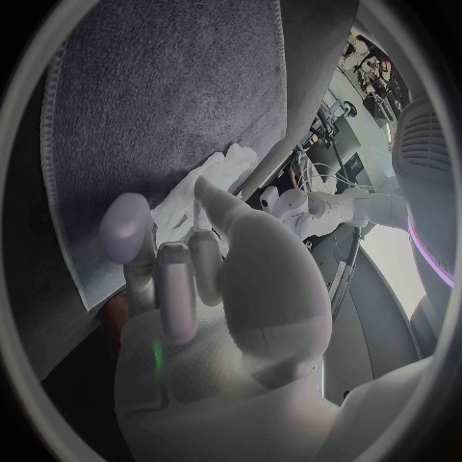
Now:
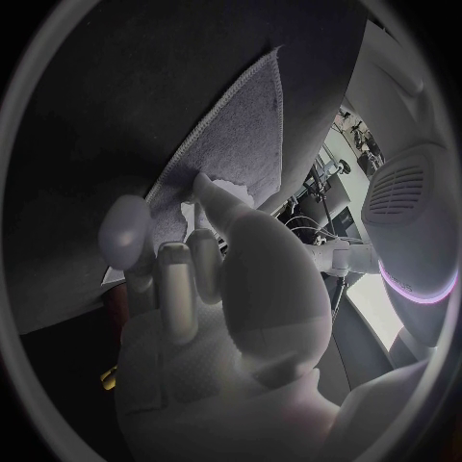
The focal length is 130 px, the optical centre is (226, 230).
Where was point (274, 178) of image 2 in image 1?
[278, 120]
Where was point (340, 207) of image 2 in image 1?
[350, 152]
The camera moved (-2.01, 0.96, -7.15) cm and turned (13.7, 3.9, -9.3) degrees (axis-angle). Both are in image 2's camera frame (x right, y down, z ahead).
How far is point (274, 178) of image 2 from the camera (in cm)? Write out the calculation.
Match in image 1: (278, 120)
Lens distortion: too large to triangulate
Depth ≈ 26.1 cm
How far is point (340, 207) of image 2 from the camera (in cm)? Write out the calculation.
Match in image 1: (350, 152)
Lens distortion: too large to triangulate
Depth ≈ 100.9 cm
